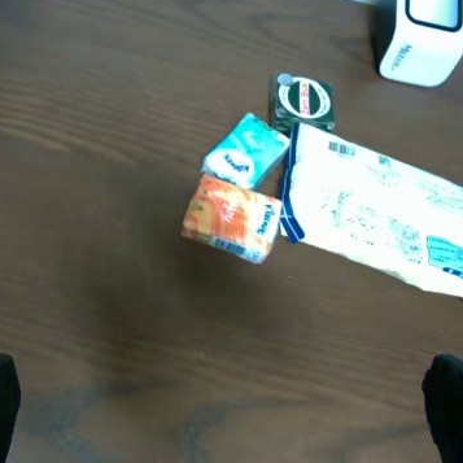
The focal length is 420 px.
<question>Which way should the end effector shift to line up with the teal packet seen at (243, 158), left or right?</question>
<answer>Right, that's it.</answer>
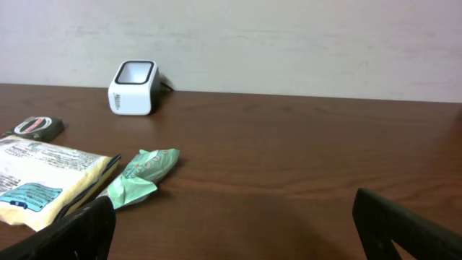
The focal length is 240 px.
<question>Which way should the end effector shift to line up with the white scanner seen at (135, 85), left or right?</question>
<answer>Left, that's it.</answer>
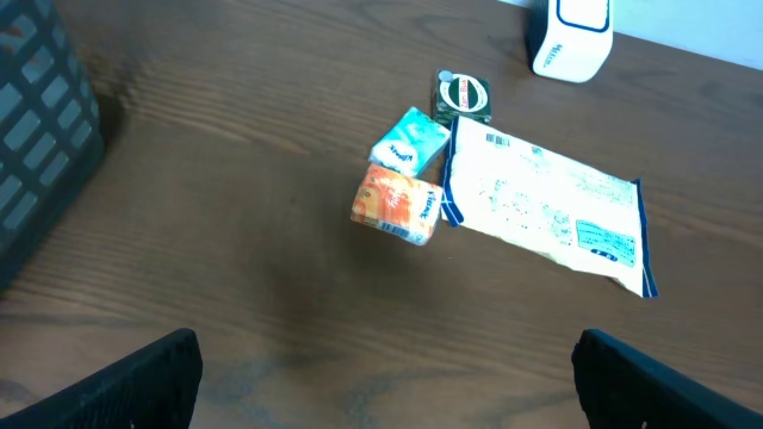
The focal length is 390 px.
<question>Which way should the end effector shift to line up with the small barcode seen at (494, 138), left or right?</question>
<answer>Right, that's it.</answer>
